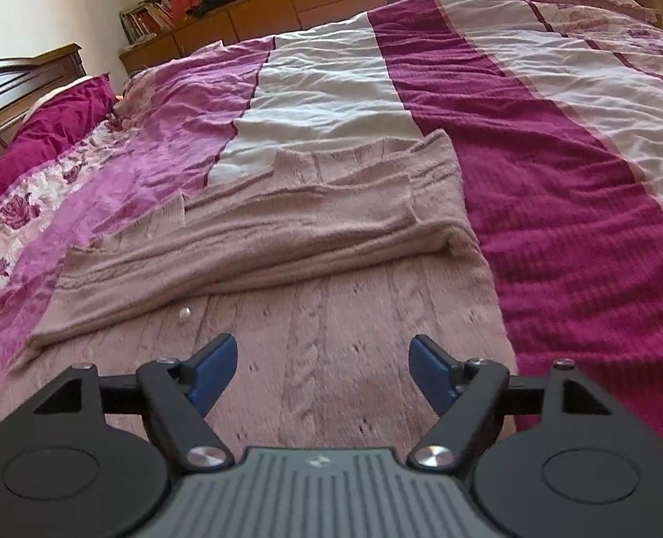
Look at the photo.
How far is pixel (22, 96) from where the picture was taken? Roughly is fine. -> About 116 cm.
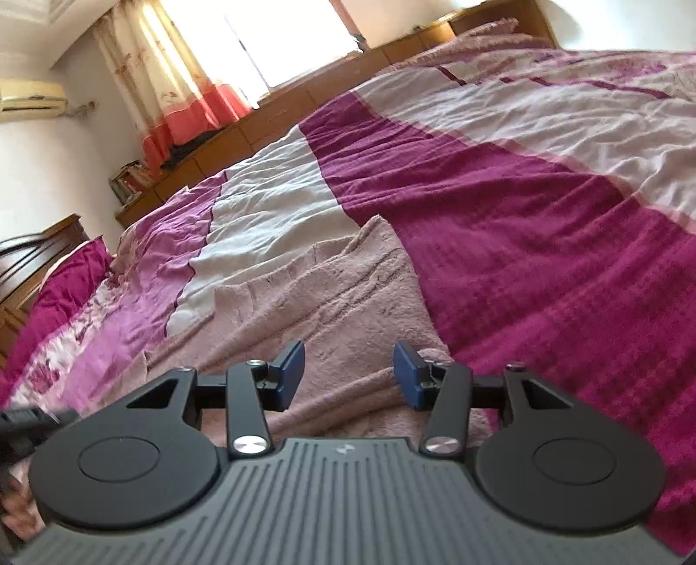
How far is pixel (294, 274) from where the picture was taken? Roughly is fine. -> About 30 cm.
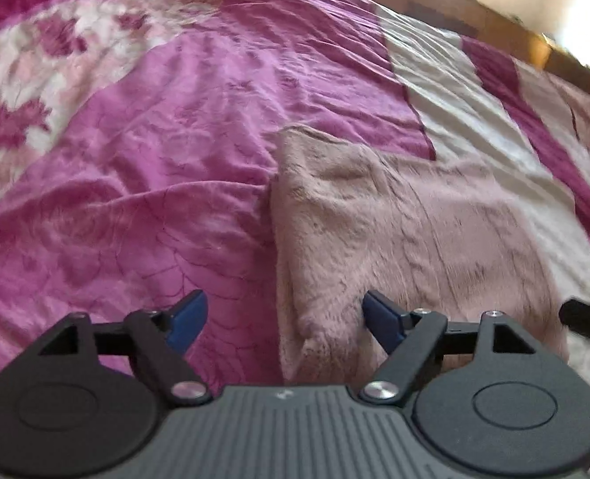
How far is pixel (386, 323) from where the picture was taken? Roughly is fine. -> About 12 cm.
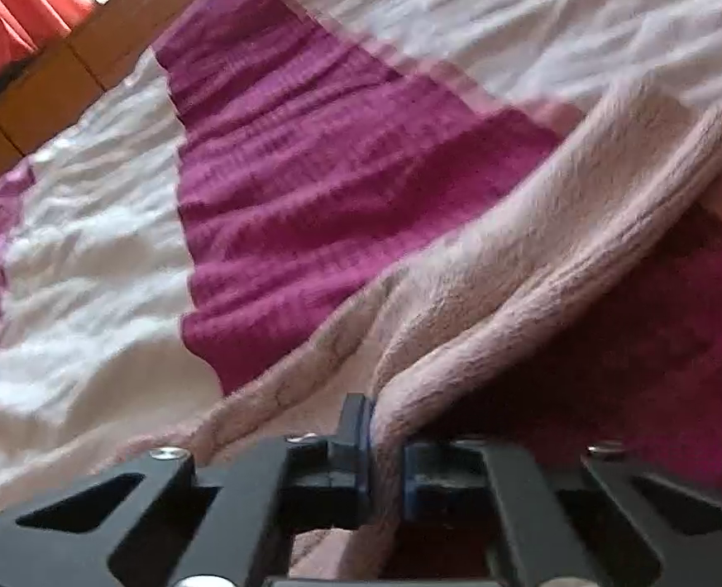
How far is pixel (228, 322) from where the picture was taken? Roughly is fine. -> About 25 cm.
